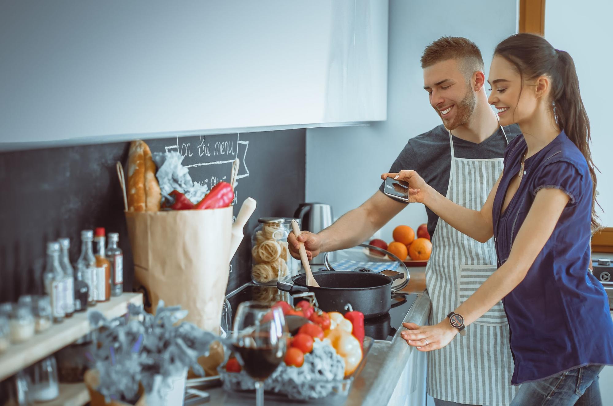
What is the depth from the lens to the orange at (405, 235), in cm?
240.0
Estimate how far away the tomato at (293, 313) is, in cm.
108.9
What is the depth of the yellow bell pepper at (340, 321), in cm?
108.0
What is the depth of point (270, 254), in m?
1.854
